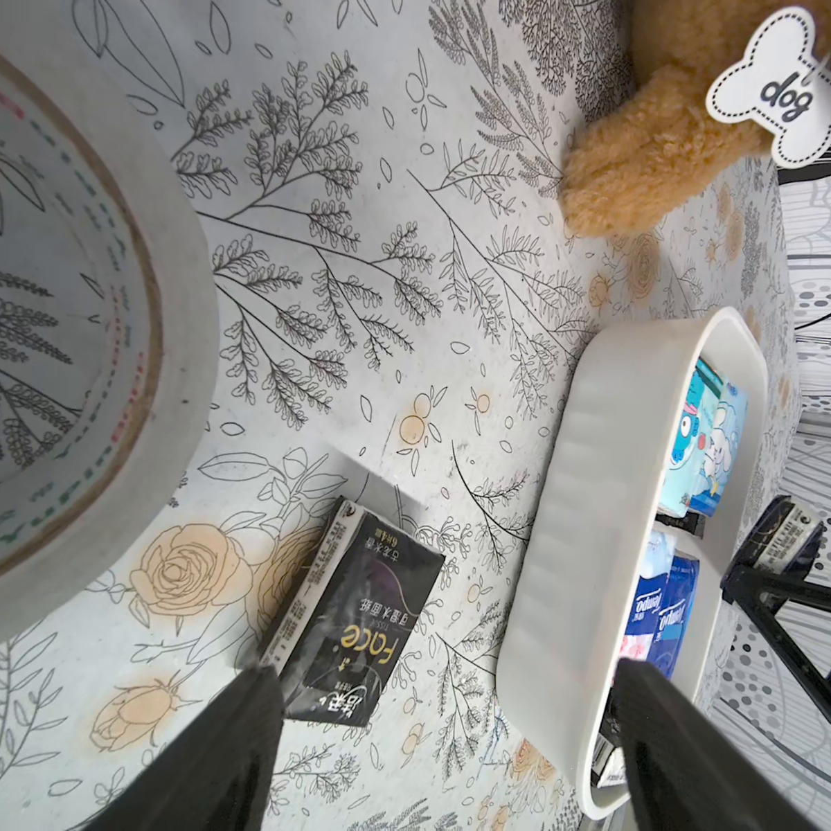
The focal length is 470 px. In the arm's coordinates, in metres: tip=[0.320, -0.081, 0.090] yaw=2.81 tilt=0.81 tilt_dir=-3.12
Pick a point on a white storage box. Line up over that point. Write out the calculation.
White storage box: pixel (636, 368)
Where the gripper would land: (262, 543)
Offset right in the picture ≈ 0.171 m
Offset up in the picture ≈ 0.042 m
Picture right, in the arm's axes = (cos(yaw), sin(yaw)) = (cos(2.81), sin(2.81)) = (-0.946, 0.326)
Picture up, in the arm's axes = (-sin(yaw), cos(yaw)) = (-0.326, -0.946)
Move = offset right × picture right + offset up × picture up = 0.171 × (-0.946, 0.326) + 0.042 × (-0.326, -0.946) = (-0.175, 0.016) m
Target = tip + move = (0.320, -0.081) + (-0.175, 0.016) = (0.145, -0.065) m
Length of the move = √((-0.175)² + 0.016²) = 0.176 m
Lined up to begin with (within 0.02 m)? 0.176 ≥ 0.02, so no
